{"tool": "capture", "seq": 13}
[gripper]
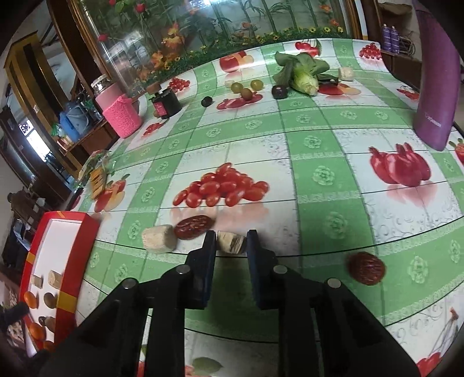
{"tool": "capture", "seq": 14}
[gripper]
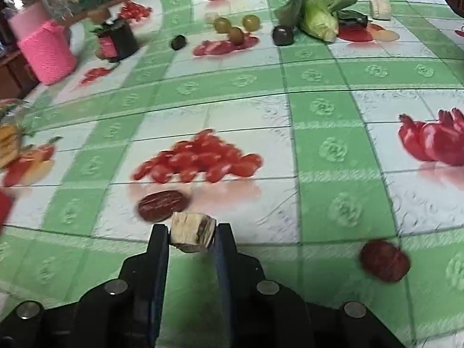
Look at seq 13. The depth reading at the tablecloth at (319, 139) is 171 millimetres.
